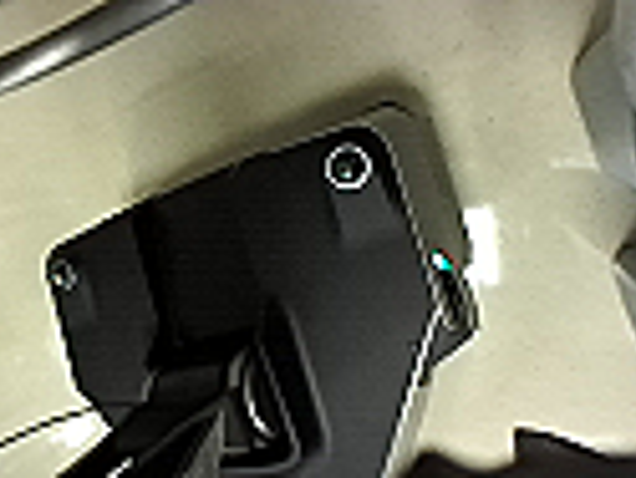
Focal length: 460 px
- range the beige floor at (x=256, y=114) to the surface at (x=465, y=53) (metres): 0.383
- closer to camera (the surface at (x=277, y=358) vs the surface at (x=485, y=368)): surface at (x=277, y=358)
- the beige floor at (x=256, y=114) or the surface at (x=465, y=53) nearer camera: surface at (x=465, y=53)
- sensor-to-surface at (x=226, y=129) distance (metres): 0.910
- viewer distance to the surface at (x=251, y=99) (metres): 0.879
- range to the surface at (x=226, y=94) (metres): 0.895
